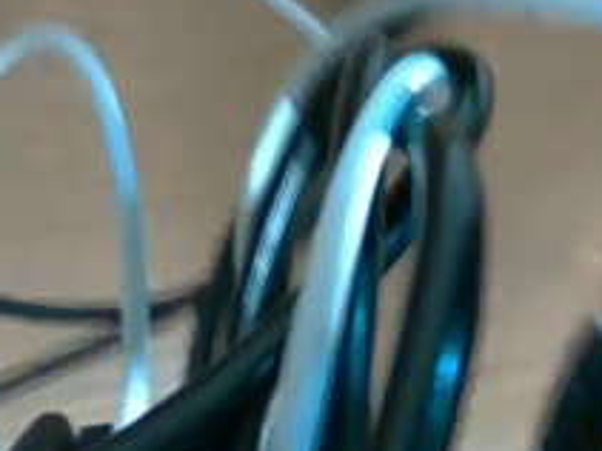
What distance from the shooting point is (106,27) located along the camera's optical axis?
0.312m

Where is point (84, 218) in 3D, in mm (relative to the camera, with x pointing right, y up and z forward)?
(-76, 3, 317)

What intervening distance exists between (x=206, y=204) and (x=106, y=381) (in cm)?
7.9

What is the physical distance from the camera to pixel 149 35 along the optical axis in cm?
32.9

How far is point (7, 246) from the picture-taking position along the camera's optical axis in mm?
292

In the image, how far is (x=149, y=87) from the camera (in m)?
0.334

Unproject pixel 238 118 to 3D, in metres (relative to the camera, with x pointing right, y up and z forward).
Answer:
(-0.026, 0.044, 0.377)

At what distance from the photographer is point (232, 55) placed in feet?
1.211

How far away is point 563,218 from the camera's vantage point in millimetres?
700

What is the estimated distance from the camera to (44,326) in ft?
1.019

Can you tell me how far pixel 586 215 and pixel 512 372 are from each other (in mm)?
154

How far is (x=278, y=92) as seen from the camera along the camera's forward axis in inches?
15.60

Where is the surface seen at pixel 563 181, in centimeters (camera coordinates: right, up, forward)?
(18.5, 3.3, 68.9)

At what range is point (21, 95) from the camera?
287 mm
